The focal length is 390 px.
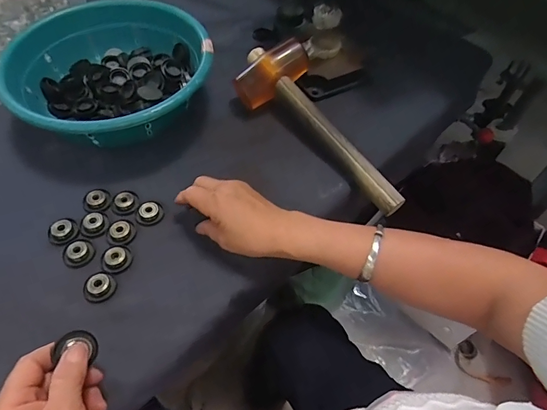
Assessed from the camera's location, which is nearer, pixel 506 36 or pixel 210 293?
pixel 210 293

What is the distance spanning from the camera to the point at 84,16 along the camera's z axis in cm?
55.4

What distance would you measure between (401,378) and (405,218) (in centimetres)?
31.0

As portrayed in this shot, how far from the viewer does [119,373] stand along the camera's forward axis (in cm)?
36.9

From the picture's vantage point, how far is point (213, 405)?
0.793m

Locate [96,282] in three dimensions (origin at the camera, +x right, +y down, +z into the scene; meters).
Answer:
(-0.182, 0.079, 0.404)

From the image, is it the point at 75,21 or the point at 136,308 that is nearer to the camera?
the point at 136,308

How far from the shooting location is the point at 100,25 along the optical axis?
0.566 meters

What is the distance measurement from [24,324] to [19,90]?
0.974 ft

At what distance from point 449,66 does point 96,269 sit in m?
0.775

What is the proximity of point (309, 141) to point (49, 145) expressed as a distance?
35.7 centimetres

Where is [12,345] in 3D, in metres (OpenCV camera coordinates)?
(-0.244, 0.132, 0.369)

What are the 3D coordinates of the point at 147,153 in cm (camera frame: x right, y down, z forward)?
(-17.6, -7.3, 55.1)

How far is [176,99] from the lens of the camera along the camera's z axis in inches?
18.25

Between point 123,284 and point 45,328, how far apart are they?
80 millimetres

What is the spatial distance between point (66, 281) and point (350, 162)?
1.145ft

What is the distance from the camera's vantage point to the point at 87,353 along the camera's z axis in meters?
0.305

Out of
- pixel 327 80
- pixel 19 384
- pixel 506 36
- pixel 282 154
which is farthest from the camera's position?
pixel 506 36

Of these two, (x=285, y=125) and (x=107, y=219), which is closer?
(x=107, y=219)

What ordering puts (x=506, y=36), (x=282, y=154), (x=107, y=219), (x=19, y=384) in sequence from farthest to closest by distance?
(x=506, y=36) > (x=282, y=154) > (x=107, y=219) > (x=19, y=384)

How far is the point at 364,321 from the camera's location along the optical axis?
0.805 meters

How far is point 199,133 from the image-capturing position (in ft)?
1.843

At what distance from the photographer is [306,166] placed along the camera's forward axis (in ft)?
1.699
